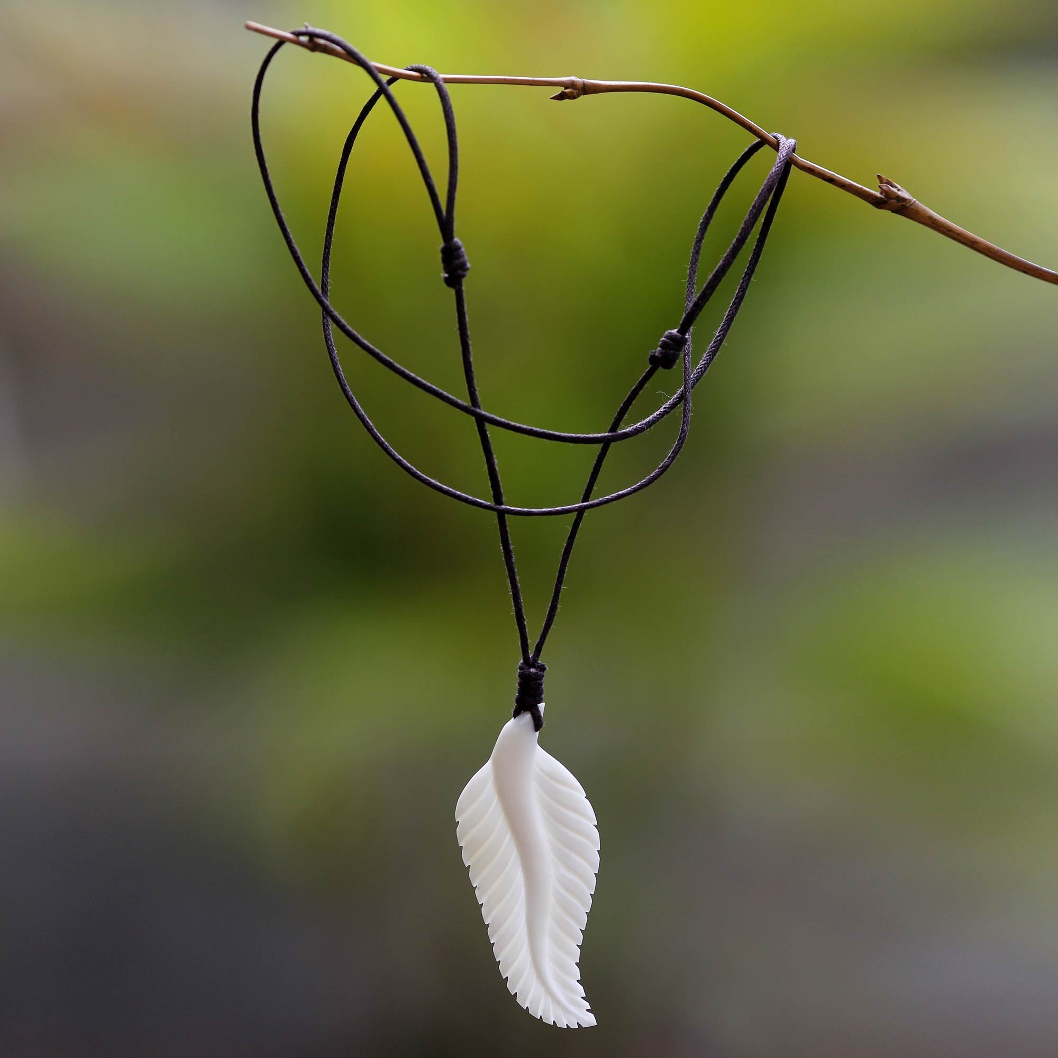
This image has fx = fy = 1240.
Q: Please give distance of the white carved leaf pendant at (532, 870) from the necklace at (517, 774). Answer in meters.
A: 0.017 m
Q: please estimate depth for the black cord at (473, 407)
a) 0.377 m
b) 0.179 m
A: b
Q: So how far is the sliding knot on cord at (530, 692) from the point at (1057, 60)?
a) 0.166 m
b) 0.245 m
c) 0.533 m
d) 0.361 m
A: a
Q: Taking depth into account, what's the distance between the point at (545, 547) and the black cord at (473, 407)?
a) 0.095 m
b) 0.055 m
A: a
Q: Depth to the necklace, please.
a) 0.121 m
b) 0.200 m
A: b
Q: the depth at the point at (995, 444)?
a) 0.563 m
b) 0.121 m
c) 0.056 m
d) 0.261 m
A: d
